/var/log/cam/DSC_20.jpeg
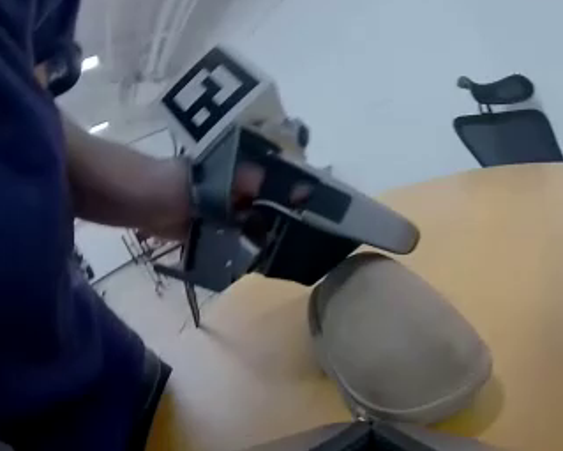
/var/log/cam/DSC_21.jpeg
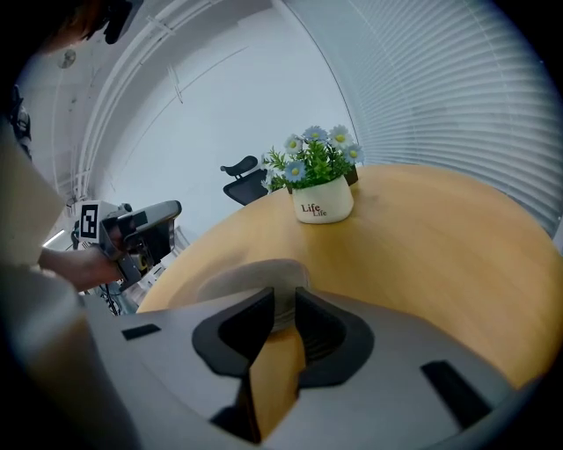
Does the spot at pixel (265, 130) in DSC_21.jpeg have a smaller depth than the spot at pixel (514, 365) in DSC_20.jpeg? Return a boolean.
False
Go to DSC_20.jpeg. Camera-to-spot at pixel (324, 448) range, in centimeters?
7.0 cm
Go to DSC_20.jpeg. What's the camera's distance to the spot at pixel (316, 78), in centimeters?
196.9 cm
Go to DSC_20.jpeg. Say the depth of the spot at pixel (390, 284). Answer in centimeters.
14.1 cm
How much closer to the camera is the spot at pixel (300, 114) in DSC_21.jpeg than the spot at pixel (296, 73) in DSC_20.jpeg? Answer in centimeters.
116.0 cm
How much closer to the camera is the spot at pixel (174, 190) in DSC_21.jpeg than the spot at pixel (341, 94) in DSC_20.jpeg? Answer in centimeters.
40.1 cm
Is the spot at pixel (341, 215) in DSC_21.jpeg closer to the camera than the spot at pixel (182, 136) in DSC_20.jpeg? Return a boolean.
False
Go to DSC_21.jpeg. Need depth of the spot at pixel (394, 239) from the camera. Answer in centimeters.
15.4 cm
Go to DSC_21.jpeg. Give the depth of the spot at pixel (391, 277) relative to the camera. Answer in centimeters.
11.6 cm
